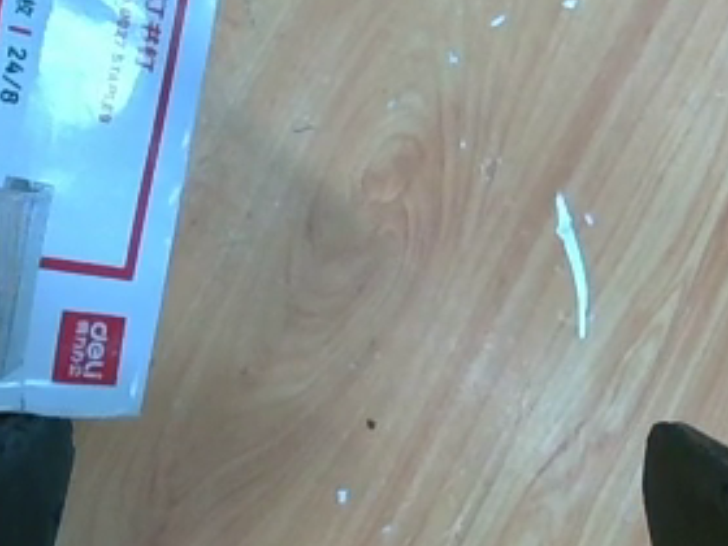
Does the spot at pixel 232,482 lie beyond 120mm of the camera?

yes

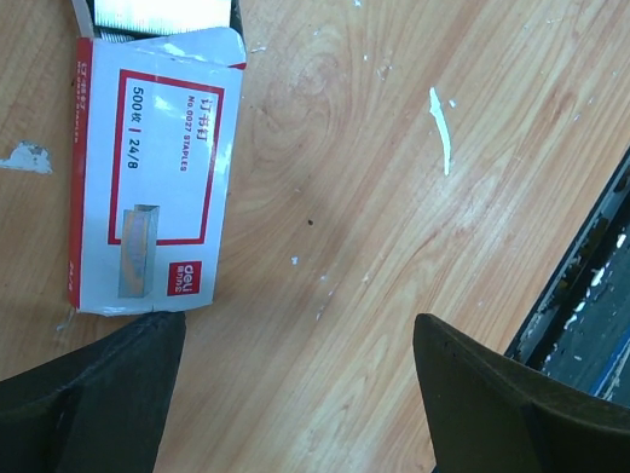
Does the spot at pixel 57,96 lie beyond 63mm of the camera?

yes

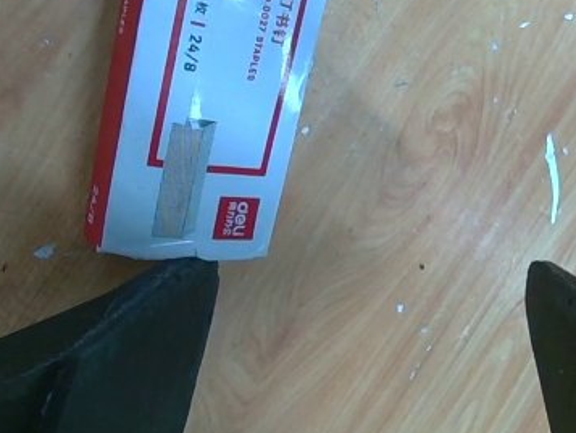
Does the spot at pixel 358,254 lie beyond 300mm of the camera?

no

